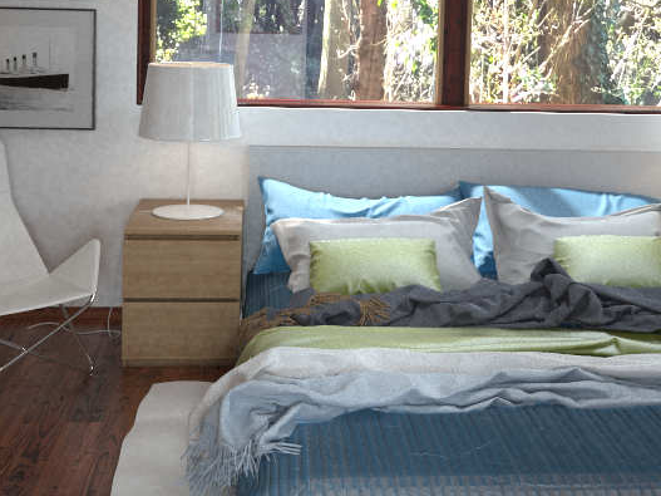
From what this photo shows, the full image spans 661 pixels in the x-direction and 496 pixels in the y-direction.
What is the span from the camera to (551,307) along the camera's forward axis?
3535 millimetres

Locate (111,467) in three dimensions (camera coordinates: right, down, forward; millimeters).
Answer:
(-637, 626, 3354)

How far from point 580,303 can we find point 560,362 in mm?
406

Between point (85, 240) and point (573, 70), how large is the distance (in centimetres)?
224

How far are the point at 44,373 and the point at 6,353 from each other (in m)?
0.28

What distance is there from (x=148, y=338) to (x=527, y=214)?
150 centimetres

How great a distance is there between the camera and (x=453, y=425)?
2908 millimetres

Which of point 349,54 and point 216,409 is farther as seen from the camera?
point 349,54

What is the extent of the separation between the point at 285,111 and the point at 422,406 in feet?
6.43

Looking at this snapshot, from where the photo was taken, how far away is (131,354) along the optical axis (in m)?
4.16

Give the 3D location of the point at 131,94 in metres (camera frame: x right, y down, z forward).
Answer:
(-0.84, -0.64, 4.56)

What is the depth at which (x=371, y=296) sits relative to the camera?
12.4 ft

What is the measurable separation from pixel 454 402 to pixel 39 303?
5.15ft

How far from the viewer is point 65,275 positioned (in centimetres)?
410

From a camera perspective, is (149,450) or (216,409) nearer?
(216,409)

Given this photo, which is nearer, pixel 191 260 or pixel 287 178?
pixel 191 260

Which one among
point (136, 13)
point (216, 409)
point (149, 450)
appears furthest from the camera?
point (136, 13)

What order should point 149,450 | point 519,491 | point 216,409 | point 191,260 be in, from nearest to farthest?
1. point 519,491
2. point 216,409
3. point 149,450
4. point 191,260

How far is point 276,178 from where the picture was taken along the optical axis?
183 inches

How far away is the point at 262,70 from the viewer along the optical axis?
471cm

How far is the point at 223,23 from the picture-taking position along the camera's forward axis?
466 cm

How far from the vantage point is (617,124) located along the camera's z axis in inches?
186

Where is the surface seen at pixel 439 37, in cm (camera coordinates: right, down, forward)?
(48, -92, 471)
